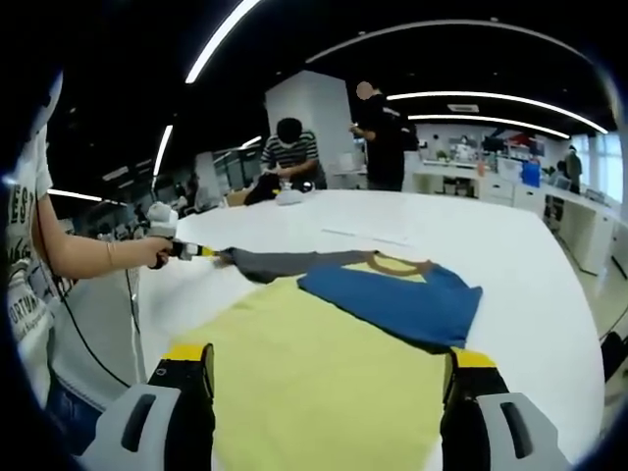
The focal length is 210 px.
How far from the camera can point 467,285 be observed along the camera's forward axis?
292mm

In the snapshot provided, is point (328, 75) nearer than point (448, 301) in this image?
No

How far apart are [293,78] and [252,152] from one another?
7.646 feet

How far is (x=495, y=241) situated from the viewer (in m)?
0.397

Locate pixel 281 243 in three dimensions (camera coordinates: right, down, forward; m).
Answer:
(-0.123, -0.020, 0.586)

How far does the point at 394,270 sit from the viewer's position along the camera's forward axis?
350mm

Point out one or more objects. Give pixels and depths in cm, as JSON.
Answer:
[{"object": "garment", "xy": [388, 294], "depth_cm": 28.5}, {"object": "shirt", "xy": [324, 379], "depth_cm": 18.9}]

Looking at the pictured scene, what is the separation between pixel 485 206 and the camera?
0.652 meters

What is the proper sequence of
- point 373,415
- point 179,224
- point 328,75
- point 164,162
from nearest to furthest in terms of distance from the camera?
point 373,415, point 179,224, point 328,75, point 164,162

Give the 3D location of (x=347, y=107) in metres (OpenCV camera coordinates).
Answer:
(0.413, -2.533, 3.026)

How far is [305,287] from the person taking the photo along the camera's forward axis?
0.334 meters

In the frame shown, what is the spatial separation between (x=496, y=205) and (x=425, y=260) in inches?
24.92

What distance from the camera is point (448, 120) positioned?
11.782 feet

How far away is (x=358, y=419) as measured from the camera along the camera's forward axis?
0.465 feet

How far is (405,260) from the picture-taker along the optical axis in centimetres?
37.6

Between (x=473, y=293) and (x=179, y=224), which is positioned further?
(x=179, y=224)

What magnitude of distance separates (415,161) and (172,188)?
500.5 cm

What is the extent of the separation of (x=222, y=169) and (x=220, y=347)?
208.10 inches
